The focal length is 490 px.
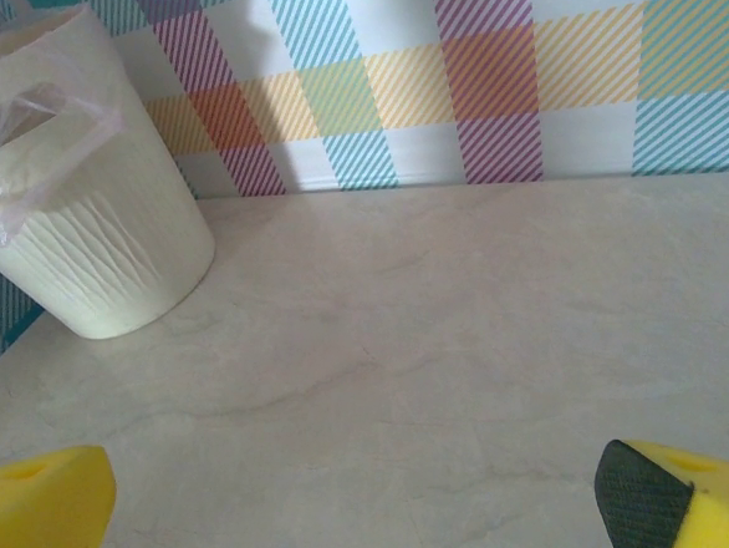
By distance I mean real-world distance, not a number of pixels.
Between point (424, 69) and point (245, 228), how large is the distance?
313 mm

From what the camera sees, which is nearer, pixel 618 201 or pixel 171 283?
pixel 618 201

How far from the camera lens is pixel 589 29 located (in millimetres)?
446

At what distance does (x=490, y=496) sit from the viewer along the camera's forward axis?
32.4 cm

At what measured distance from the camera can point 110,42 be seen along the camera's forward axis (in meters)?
0.494

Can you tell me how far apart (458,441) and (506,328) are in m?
0.111

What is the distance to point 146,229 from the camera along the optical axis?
0.529 meters

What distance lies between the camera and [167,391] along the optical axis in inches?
19.12

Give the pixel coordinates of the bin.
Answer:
(80,222)

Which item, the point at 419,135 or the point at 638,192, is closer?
the point at 638,192

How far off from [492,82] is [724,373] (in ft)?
1.092

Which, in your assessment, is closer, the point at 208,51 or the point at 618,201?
the point at 618,201

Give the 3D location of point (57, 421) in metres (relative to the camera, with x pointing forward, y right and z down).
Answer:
(0.501, -0.326, 0.157)

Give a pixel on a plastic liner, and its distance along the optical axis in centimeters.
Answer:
[30, 107], 40.7 centimeters

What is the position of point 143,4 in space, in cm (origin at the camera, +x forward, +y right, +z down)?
(57.5, -26.3, -32.1)

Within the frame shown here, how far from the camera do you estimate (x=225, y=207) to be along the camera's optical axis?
73.3cm

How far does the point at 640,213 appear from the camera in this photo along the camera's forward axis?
0.472m

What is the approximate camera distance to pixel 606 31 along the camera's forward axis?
44.2 centimetres

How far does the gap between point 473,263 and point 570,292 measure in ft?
0.318
